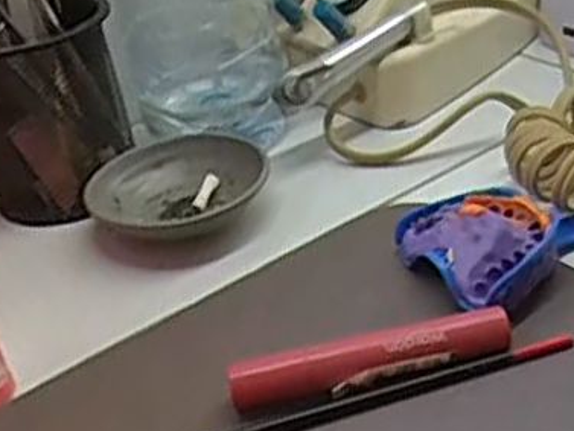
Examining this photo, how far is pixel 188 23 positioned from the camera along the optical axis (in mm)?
522

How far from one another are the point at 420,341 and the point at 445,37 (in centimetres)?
24.5

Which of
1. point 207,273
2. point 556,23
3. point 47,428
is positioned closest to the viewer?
point 47,428

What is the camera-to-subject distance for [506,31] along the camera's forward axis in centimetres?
61.0

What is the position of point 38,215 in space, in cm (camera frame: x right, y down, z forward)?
(-12.8, 0.0, 50.9)

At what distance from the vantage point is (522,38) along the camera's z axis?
60.9cm

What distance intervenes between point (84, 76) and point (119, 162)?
46 mm

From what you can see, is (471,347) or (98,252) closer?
(471,347)

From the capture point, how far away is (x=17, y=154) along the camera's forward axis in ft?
1.64

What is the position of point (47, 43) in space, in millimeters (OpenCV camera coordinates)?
(-115, -83, 474)

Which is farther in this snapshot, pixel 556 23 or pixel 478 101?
pixel 556 23

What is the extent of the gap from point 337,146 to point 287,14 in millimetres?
102

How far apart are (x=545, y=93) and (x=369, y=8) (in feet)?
0.41

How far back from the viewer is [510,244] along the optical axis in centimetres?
38.8

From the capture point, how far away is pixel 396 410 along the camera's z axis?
338 mm

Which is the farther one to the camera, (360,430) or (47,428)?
(47,428)

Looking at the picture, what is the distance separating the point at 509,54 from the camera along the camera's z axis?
2.049 feet

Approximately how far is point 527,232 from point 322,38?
0.20 m

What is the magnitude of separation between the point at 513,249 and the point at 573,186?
7.0cm

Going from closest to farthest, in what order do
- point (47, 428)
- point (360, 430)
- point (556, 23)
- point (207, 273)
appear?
point (360, 430)
point (47, 428)
point (207, 273)
point (556, 23)

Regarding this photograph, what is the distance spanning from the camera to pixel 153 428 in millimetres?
369

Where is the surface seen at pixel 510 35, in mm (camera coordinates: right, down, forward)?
(147, -118, 612)

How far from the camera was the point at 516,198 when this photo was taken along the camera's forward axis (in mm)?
412
